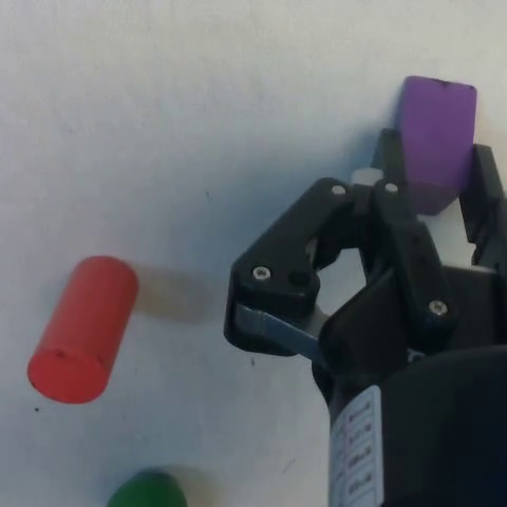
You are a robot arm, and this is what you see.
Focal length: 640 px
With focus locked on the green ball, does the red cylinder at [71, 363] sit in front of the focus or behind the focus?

In front of the focus.

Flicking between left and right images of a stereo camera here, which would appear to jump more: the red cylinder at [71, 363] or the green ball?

The red cylinder.

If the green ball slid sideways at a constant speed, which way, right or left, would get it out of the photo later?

Right.

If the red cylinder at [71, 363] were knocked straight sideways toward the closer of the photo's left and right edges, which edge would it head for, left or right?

Left.

